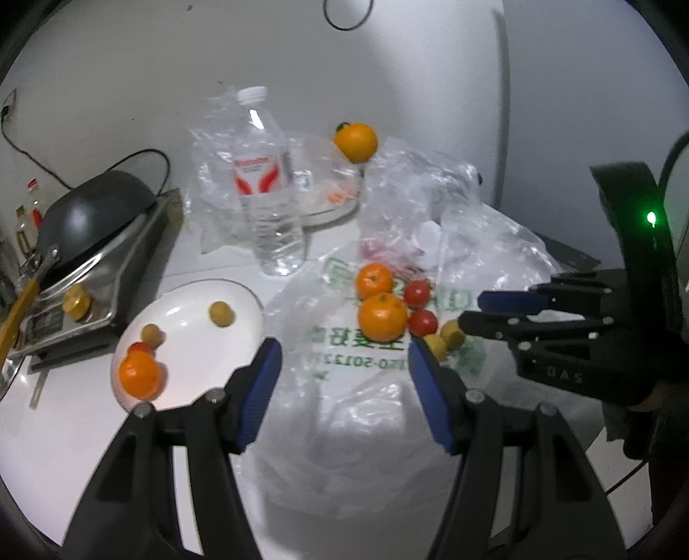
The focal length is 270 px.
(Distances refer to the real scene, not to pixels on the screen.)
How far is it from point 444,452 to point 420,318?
11.7cm

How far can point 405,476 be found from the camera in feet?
0.436

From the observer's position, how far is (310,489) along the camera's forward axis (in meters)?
0.130

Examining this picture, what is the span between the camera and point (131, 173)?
45.0 cm

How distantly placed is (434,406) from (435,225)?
25.1 centimetres

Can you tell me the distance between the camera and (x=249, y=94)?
21.3cm

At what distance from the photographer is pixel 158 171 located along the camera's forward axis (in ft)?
1.574

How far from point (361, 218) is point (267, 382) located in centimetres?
24.4

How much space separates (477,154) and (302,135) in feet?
2.110

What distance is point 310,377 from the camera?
0.684 feet

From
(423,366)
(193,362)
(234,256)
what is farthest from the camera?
(234,256)

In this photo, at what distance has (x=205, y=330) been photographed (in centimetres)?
25.0

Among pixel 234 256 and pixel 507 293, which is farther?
pixel 234 256

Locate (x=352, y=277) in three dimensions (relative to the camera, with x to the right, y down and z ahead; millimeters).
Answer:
(12, -1, 293)

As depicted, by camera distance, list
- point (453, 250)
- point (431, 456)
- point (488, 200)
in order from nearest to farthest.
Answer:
1. point (431, 456)
2. point (453, 250)
3. point (488, 200)

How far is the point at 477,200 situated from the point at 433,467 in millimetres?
286

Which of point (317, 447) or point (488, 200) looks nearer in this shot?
point (317, 447)

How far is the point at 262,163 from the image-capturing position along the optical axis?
24.4cm

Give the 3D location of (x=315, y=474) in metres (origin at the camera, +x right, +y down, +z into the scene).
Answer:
(-0.018, 0.131, 0.139)

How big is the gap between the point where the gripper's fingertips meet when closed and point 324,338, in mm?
117

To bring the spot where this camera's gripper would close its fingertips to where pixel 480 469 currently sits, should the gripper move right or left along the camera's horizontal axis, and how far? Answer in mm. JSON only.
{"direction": "right", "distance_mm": 31}

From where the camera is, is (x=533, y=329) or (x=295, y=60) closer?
(x=533, y=329)

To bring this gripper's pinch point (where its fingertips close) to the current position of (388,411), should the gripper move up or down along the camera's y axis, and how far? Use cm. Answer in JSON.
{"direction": "down", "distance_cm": 6.5}

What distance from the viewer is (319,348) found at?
0.235 m

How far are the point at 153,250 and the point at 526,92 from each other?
851 millimetres

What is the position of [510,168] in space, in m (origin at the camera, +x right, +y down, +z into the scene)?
(0.411, -0.268, 0.505)

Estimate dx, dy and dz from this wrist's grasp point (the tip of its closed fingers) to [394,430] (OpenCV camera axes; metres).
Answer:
(0.038, 0.075, 0.034)
